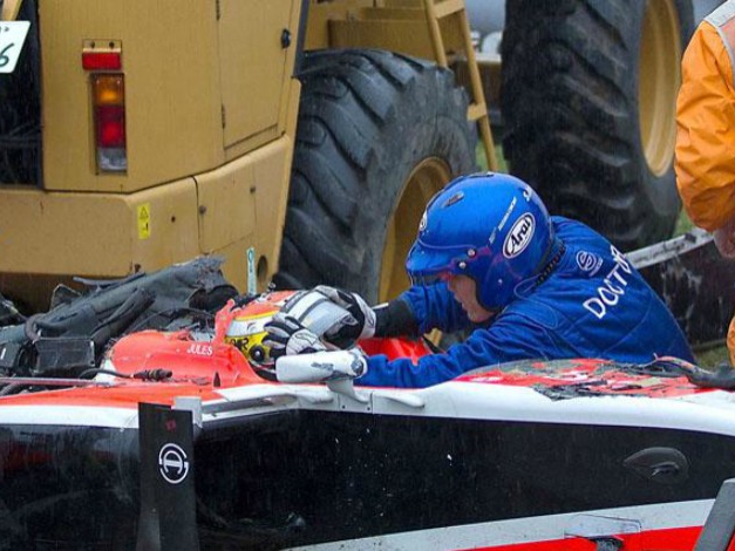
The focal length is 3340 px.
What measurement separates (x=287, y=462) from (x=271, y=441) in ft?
0.21

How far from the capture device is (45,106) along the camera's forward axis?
31.4ft

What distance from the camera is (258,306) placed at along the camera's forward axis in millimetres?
8407

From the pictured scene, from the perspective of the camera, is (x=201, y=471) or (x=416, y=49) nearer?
(x=201, y=471)

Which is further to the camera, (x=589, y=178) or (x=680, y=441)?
(x=589, y=178)

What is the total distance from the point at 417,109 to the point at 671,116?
526 centimetres

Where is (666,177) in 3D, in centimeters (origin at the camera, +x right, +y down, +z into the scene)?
(148, -49, 1659)

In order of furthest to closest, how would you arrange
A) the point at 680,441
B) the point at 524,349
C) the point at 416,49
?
the point at 416,49 > the point at 524,349 > the point at 680,441

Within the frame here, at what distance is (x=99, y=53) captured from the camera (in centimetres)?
944

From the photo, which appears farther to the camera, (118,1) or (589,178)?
(589,178)

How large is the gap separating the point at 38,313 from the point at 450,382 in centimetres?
289

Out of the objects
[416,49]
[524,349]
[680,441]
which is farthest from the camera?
[416,49]

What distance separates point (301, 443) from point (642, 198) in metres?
8.69

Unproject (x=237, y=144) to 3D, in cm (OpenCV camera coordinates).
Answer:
(-40, -40, 1024)

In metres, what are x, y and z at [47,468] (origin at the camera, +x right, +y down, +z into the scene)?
(-0.70, 0.42, 7.33)

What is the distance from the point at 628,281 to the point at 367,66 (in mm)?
3377

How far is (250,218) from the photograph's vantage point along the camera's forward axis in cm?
1050

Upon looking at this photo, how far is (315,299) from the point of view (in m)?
8.52

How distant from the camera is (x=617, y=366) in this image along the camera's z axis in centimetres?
756

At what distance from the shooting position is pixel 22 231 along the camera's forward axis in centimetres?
973

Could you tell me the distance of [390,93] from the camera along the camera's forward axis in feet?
38.3

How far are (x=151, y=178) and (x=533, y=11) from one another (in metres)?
5.94

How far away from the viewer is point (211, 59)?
970 centimetres
